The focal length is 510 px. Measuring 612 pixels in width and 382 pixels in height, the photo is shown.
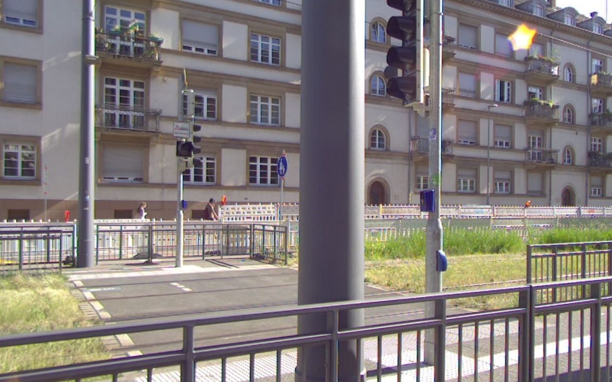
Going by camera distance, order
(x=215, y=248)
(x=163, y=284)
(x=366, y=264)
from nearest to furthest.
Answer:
1. (x=163, y=284)
2. (x=366, y=264)
3. (x=215, y=248)

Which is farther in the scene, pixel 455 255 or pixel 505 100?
pixel 505 100

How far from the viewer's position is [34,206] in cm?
2178

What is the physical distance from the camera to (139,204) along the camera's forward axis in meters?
23.8

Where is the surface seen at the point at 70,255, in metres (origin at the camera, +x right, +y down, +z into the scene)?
(-6.41, 1.69, 13.75)

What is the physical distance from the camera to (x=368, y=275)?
33.3 feet

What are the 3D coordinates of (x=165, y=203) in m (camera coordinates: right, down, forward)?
(-6.80, 0.57, 24.58)

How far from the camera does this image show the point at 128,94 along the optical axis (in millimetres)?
23947

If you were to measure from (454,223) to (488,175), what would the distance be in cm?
1874

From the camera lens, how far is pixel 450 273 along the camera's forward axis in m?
10.4

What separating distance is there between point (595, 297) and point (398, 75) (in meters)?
5.53

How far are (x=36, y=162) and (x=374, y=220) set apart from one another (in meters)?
14.9

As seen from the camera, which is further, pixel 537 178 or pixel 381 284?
pixel 537 178

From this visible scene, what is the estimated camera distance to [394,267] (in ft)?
38.7

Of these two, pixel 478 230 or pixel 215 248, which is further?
pixel 478 230

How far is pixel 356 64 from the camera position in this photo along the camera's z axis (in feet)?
8.49

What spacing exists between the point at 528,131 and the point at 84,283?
3625cm

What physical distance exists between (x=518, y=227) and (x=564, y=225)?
2442 millimetres

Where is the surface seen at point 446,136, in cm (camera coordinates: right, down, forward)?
(902, -337, 3255)

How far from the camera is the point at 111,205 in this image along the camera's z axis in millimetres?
23299

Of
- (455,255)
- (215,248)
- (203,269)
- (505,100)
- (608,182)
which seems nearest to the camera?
(203,269)

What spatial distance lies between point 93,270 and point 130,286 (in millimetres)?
2469

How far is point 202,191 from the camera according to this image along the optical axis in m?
25.4
